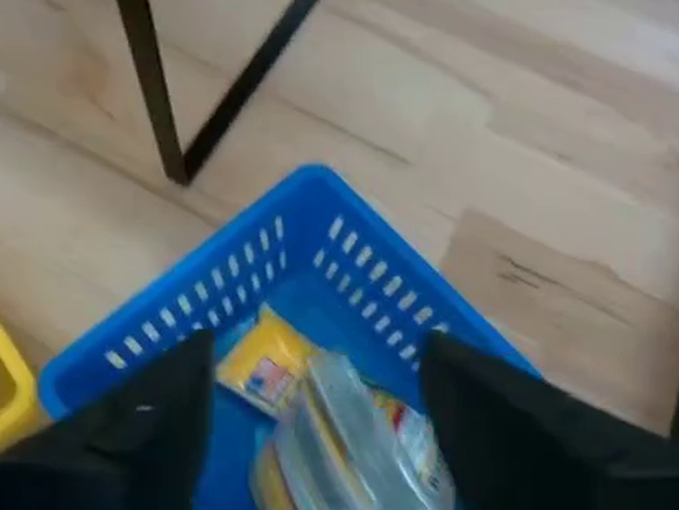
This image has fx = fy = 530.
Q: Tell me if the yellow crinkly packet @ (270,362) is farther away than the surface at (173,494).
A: yes
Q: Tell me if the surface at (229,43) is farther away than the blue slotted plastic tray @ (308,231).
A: yes
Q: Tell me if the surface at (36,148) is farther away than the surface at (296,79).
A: no
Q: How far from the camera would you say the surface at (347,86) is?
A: 10.4 in
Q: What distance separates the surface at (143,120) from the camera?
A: 9.4 in
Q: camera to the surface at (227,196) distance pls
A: 9.2 in
